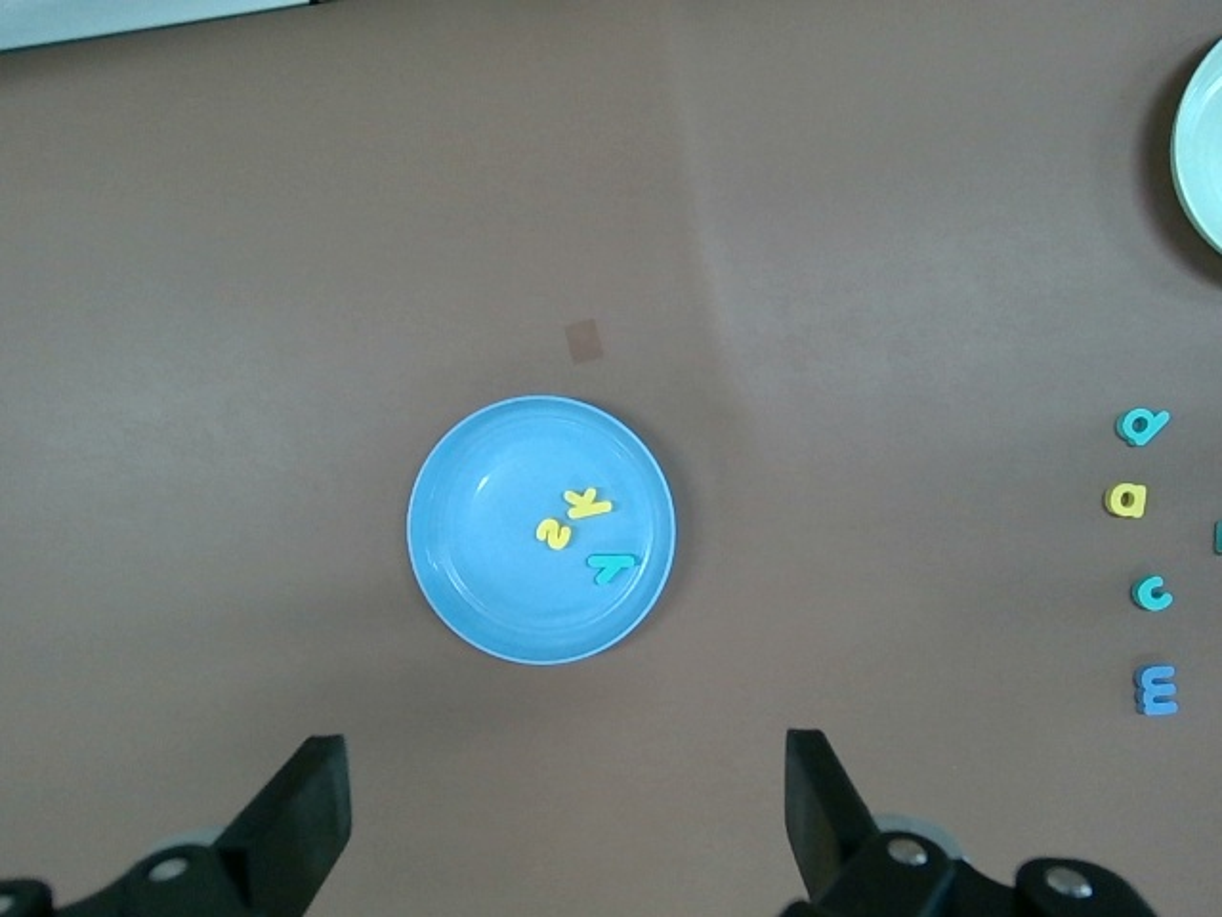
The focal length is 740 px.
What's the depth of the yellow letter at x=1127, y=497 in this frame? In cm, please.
54.3 cm
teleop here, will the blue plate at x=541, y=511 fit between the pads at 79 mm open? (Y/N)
N
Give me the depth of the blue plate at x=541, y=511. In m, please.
0.560 m
